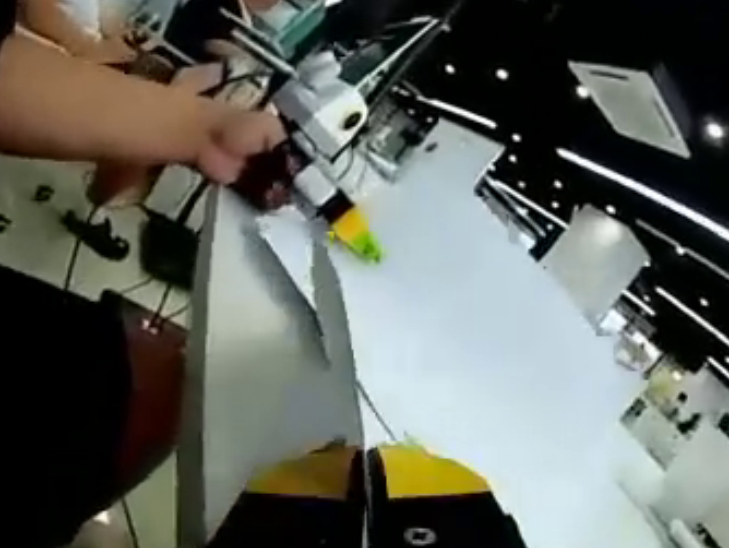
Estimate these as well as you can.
(1) The spot at (36, 73) or the spot at (46, 230): which one is nearer the camera?
Solution: spot at (36, 73)
(2) Does the spot at (311, 162) or the spot at (723, 132) sit farther from the camera?
Solution: spot at (723, 132)
(3) What's the distance from my viewpoint to the spot at (354, 127), in centimeters? Round it.
Solution: 43
(4) Distance, the spot at (36, 73) to the spot at (675, 110), in centimeters? Round it.
Solution: 366
(5) I need the actual distance from the spot at (188, 531) to the spot at (723, 132), not the on-screen one. Report lengths in centimeters. Round it.
Solution: 367
(6) Between the spot at (188, 531) and the spot at (675, 110), how much farther out is the latter, in centimeters? Round it.
Solution: 255
(7) distance the spot at (354, 127) and the spot at (311, 162)
Report lengths in centimeters. Round it.
Solution: 7
